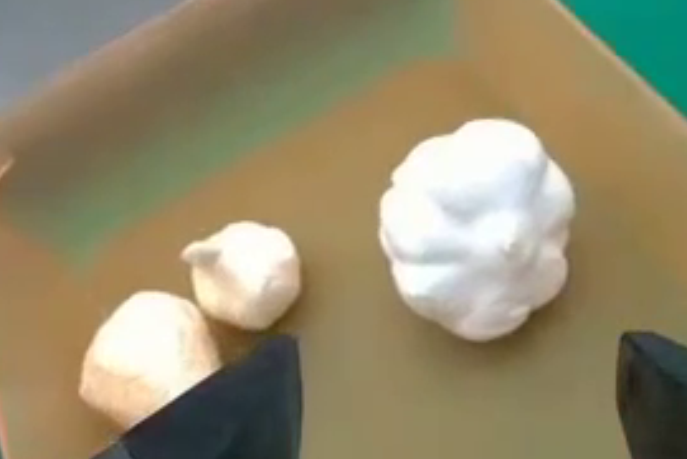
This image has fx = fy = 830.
What's the actual width across the garlic bulb @ (477, 206)? In millimeters, please. The garlic bulb @ (477, 206): about 56 millimeters.
Compare the depth of the garlic bulb @ (477, 206) and the tan tray. Which is farther? Looks like the tan tray.
If you stretched a string from the garlic bulb @ (477, 206) straight to the tan tray @ (247, 115), how long would it be? In millimeters, please. Looks like 121 millimeters.
